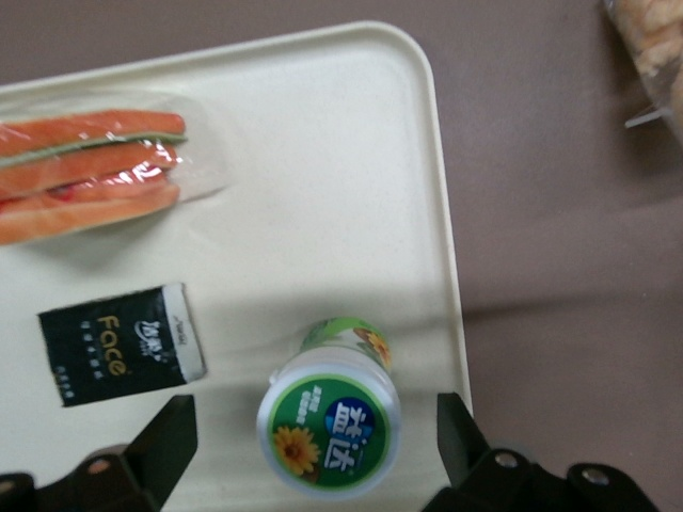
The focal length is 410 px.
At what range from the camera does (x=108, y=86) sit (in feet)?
0.748

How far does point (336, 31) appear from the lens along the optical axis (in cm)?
21.2

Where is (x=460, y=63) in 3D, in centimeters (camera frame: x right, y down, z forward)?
(6.1, -10.3, 21.7)

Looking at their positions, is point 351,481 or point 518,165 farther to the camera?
point 518,165

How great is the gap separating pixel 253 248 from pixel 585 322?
0.615ft

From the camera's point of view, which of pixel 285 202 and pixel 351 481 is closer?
pixel 351 481

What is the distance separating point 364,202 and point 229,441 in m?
0.160

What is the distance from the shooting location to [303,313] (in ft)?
0.762

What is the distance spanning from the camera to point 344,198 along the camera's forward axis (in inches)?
8.89

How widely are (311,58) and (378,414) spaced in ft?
0.598

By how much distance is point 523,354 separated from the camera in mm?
227

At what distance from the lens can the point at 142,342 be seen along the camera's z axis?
21.0 cm

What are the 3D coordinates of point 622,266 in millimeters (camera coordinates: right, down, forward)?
(148, 5, 218)

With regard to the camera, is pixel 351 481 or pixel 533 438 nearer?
pixel 351 481

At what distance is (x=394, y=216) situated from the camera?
0.224m

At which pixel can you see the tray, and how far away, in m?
(427, 160), 0.220 m

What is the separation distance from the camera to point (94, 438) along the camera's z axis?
0.248 metres

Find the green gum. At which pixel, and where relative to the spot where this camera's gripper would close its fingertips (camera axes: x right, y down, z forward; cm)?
[329, 419], offset (0.4, 0.6, -0.7)

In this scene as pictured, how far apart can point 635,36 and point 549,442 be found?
210 mm
